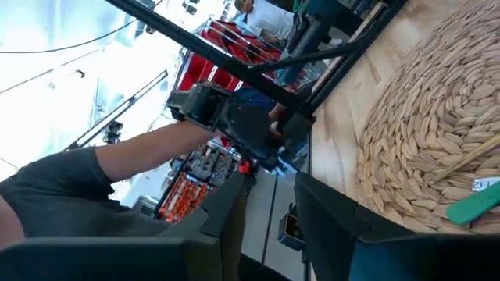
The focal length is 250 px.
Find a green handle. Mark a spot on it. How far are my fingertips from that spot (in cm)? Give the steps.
Where the fingertips would meet: pixel (272, 183), depth: about 10.9 cm
Green handle: pixel (471, 207), depth: about 20.3 cm
Ahead = object depth - fingertip depth = 20.3 - 10.9 = 9.4 cm
Right of the fingertips: about 17.1 cm
Down from the fingertips: about 3.6 cm
Total distance = sqrt(ahead^2 + right^2 + down^2) = sqrt(9.4^2 + 17.1^2 + 3.6^2) = 19.8 cm
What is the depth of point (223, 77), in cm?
266.9
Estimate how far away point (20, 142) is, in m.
2.81
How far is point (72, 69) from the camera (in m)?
3.14
